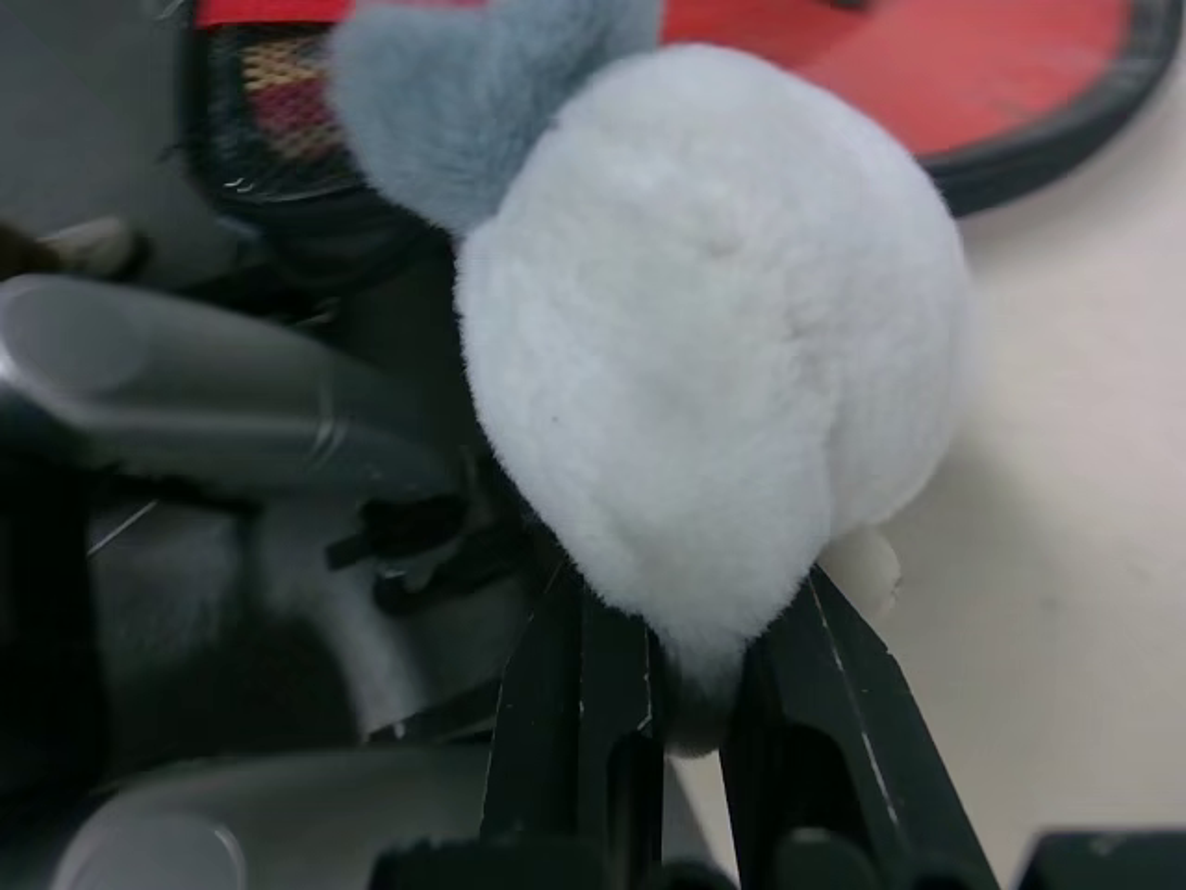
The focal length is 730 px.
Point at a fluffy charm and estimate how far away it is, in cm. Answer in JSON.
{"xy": [714, 305], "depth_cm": 5.9}
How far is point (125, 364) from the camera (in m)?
0.336
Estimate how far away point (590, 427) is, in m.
0.062
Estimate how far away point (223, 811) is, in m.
0.267
